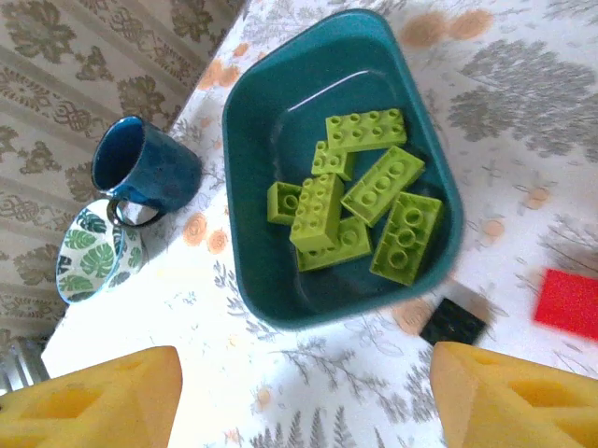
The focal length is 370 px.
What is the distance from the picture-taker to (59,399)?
70 mm

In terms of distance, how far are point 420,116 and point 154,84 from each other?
440 mm

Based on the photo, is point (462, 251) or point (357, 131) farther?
point (357, 131)

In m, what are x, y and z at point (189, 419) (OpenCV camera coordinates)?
(-0.105, 0.183, 0.338)

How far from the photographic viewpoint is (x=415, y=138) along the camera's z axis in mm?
294

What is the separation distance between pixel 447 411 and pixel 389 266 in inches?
7.09

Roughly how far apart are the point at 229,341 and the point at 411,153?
23.4 centimetres

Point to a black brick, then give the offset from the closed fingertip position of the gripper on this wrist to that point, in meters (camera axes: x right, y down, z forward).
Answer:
(452, 320), offset (0.096, 0.027, 0.140)

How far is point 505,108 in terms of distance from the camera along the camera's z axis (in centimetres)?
27.4

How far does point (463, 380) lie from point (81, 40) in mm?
549

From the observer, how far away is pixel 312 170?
31.9 cm

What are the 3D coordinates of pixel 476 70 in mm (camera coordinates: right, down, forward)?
(143, -125, 295)

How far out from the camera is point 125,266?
395mm

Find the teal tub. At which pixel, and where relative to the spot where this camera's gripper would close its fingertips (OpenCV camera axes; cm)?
(245, 140), offset (-5.5, -11.5, 25.5)

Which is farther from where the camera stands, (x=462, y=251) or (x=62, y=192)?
(x=62, y=192)

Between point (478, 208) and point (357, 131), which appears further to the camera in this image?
point (357, 131)

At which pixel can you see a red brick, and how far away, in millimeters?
(568, 303), 195 millimeters

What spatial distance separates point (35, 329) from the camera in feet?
1.823

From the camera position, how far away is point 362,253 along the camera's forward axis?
11.01 inches

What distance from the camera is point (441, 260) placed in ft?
0.662
